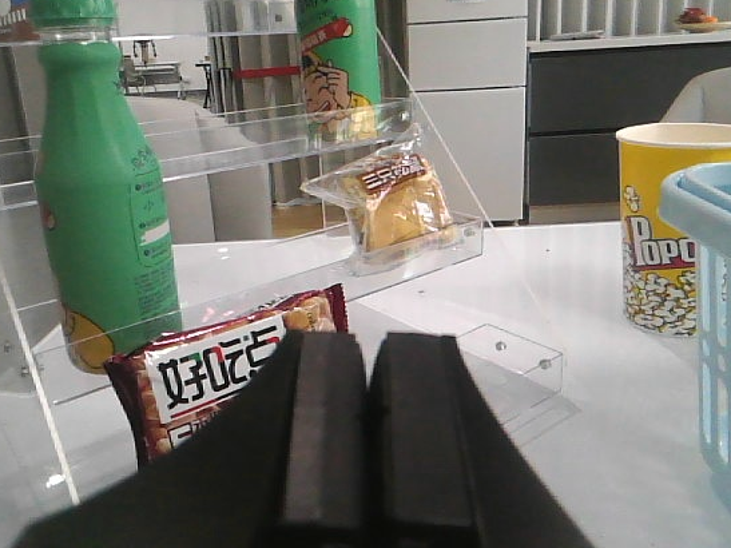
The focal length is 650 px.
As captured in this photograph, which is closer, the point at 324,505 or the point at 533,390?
the point at 324,505

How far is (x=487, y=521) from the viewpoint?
0.238 ft

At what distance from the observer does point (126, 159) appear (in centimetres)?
35.0

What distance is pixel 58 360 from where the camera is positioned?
1.162 feet

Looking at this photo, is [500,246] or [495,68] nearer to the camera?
[500,246]

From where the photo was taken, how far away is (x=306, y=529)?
73 mm

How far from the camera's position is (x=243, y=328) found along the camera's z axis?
36.9 centimetres

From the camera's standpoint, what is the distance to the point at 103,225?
35.1 cm

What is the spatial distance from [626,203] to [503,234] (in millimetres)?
325

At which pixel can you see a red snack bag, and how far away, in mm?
[217,386], 357 mm

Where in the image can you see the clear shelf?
[209, 154]

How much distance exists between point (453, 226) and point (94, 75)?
0.292m

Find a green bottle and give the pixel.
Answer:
[100,193]

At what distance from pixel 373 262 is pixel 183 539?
0.417 meters

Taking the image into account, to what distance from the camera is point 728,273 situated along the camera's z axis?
0.338 meters

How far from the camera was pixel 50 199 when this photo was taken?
0.347 meters

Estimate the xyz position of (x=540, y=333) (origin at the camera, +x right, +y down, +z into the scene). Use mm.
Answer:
(165, 56, 621)

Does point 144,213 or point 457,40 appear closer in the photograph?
point 144,213

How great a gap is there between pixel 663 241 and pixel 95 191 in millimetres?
455

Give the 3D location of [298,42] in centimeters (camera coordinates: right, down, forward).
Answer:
(-5.5, -18.9, 52.5)
